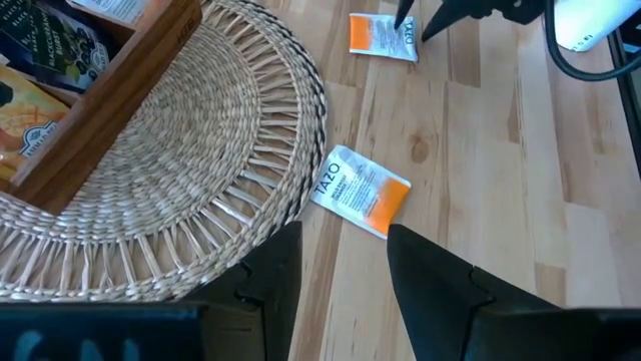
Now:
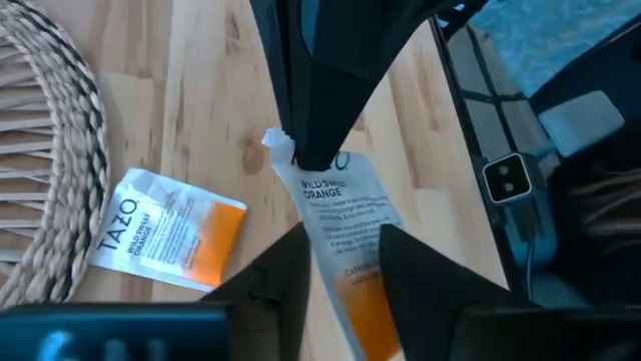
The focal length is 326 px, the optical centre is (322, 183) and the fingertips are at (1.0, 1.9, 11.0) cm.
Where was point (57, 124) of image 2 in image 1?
[300, 111]
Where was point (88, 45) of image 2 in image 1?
[320, 64]
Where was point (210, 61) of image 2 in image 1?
[396, 79]
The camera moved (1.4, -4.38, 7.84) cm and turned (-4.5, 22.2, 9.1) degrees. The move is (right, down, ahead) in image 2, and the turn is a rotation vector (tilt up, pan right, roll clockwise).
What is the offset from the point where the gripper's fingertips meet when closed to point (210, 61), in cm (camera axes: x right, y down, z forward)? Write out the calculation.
Same point in image 1: (396, 79)
Lens distortion: small
Without the rotation = (396, 79) rotated by (4.5, -22.2, -9.1) degrees = (249, 50)
Disparity in x = 249 - 210 = 39 px
Pixels from centre = 249 - 322 = -73 px
Depth = (focal length * move right - pixels from centre * move ahead) / disparity = (326 * 1.4 - (-73) * 7.84) / 39 = (456.4 - (-572.32)) / 39 = 1028.72 / 39 = 26.4 cm
Right of the camera = (x - centre x) * depth / focal length = (210 - 322) * 26.4 / 326 = -9.1 cm
Down from the camera = (y - centre y) * depth / focal length = (61 - 183) * 26.4 / 326 = -9.9 cm
Offset = (right, down, depth) - fingertips = (-9.1, -9.9, 26.4) - (1.0, 1.9, 11.0) = (-10.1, -11.8, 15.4) cm
Would closing now pinch that exact spot? no
